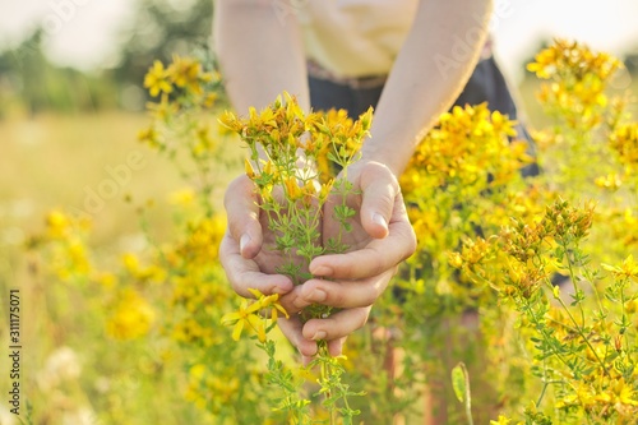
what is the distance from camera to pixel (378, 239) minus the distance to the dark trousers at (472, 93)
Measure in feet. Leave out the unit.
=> -1.9
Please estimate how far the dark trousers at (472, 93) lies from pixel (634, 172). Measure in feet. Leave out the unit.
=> 1.1
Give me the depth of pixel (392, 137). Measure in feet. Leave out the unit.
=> 4.3
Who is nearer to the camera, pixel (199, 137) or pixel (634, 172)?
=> pixel (634, 172)
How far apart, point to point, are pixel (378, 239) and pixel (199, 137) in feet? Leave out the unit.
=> 2.2
